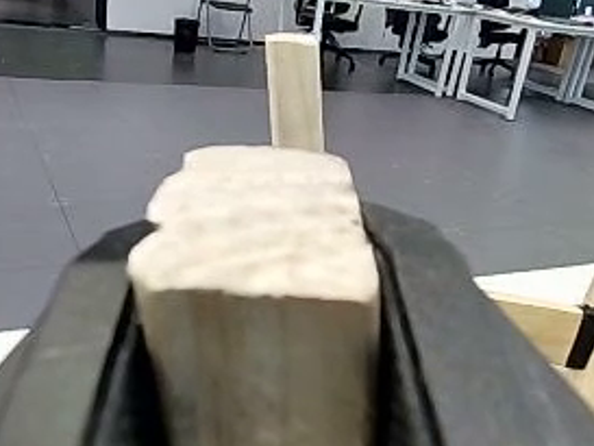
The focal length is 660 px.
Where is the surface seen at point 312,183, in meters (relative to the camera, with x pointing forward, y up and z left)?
(0.084, 0.005, -0.002)

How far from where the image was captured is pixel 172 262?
6.8cm

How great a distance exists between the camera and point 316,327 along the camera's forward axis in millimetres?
65

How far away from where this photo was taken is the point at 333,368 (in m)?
0.067

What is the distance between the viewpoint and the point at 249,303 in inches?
2.53

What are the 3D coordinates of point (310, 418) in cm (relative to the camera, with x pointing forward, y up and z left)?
(7.0, -2.1, -0.1)

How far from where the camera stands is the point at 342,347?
0.216 ft

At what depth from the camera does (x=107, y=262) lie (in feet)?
0.237

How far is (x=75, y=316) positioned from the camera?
64 mm

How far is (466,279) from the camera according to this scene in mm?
69

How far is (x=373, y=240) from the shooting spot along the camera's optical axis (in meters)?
0.078
